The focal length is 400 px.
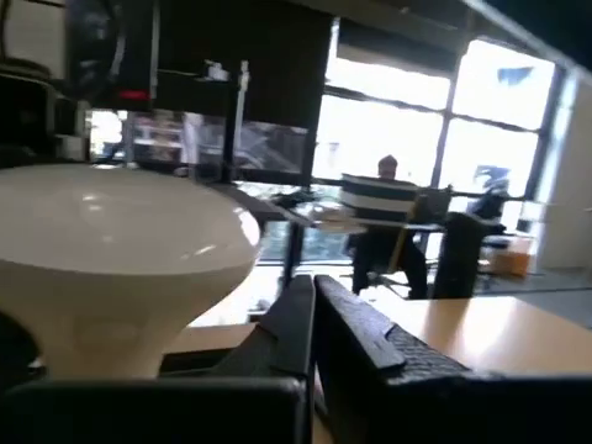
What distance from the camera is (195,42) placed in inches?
116.37

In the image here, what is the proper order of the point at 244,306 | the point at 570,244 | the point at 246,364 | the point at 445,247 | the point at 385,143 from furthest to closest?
1. the point at 570,244
2. the point at 385,143
3. the point at 244,306
4. the point at 445,247
5. the point at 246,364

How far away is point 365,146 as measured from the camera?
12.174ft

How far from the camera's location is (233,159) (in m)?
1.291

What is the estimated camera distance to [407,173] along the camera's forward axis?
388.3cm

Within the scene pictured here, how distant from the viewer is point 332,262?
11.355 ft

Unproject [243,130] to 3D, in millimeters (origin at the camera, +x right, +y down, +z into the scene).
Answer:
(-432, -753, 3257)

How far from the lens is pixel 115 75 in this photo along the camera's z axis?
34.36 inches

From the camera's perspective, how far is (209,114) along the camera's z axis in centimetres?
305.4

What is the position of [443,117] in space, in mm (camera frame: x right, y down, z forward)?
(1404, -996, 3876)

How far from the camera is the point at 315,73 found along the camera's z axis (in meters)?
3.340

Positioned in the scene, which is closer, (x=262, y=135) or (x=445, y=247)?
(x=445, y=247)

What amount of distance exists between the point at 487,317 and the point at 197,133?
8.430ft

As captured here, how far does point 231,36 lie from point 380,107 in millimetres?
1471

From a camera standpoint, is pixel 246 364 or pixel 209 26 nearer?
pixel 246 364

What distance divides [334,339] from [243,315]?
246.4 cm

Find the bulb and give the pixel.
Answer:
[99, 252]

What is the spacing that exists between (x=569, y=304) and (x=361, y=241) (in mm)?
2238
